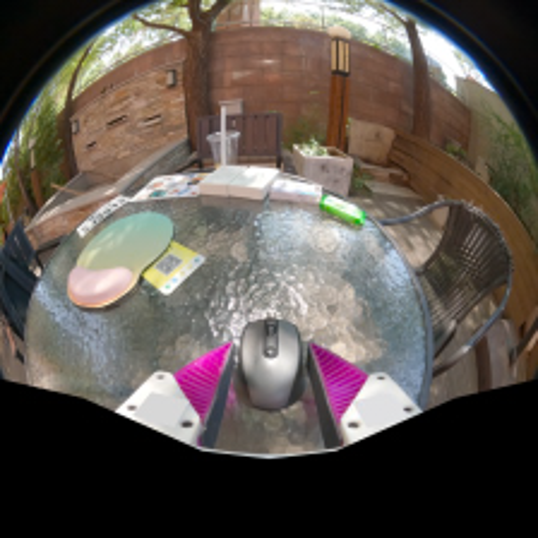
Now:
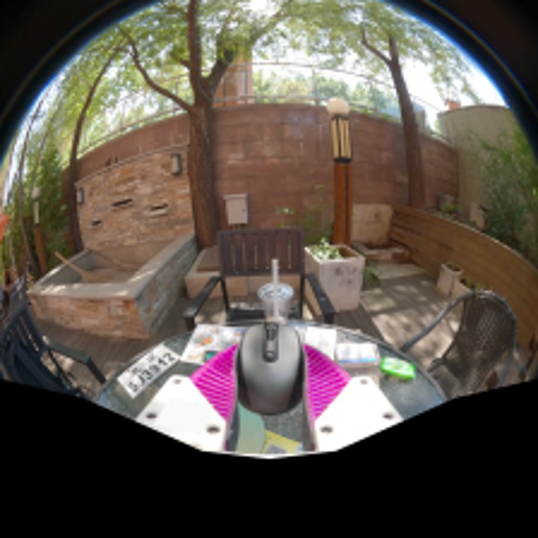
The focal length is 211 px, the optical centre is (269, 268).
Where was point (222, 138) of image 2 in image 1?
[220, 53]
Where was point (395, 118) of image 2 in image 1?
[406, 59]
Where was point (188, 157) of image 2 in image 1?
[183, 71]
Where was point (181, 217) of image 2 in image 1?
[174, 123]
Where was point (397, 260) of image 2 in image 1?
[394, 181]
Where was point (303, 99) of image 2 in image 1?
[311, 27]
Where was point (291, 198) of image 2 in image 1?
[289, 105]
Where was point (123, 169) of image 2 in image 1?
[118, 92]
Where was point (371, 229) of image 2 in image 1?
[370, 146]
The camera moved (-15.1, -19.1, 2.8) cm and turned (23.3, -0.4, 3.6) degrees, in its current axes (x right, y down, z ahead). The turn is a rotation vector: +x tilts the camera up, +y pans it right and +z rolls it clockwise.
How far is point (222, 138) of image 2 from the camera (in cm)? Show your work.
In image 1: (220, 53)
Lens distortion: too large to triangulate
Depth by eye ≈ 276.9 cm
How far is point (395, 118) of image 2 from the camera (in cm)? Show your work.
In image 1: (406, 59)
Lens distortion: too large to triangulate
Depth by eye ≈ 265.1 cm
